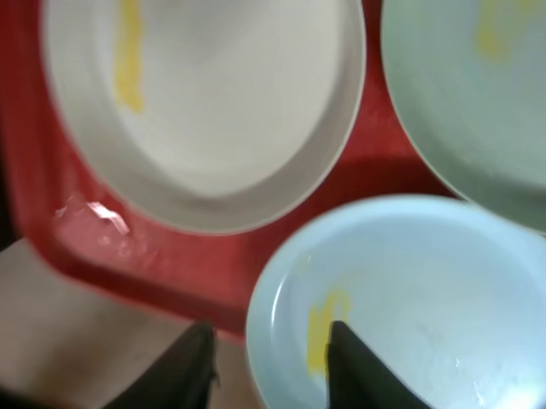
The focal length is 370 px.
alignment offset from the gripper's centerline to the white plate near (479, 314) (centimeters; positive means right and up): [12, -7]
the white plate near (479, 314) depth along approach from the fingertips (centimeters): 9
